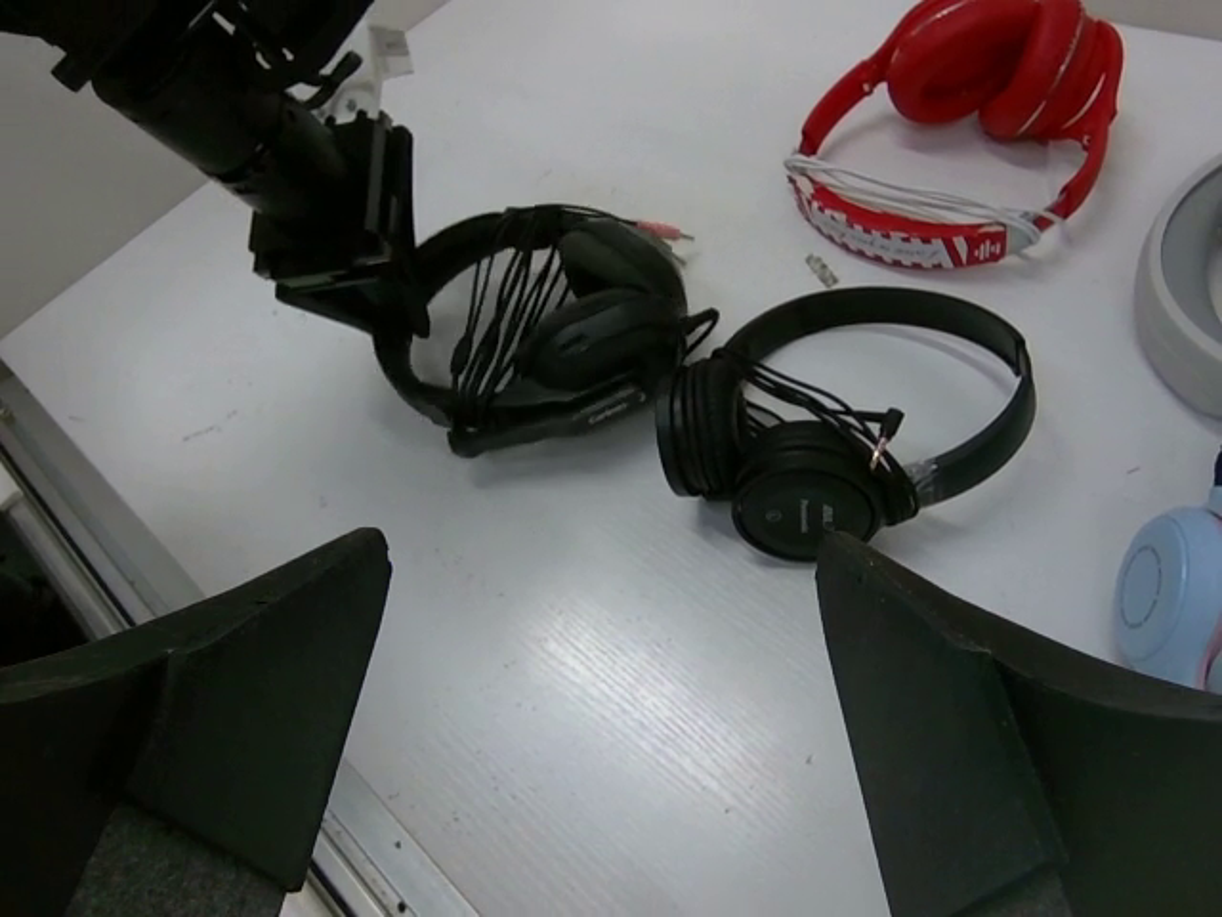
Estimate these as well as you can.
Q: With the gripper camera view in mind, would the headphones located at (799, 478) be wider than 400 millimeters?
A: Nope.
Q: what's the camera-frame offset from the padded headband located at (948, 476) to the headphones located at (799, 478) (left/right, up/down, forward/back)?
A: 66 millimeters to the left, 1 millimeter down, 0 millimeters forward.
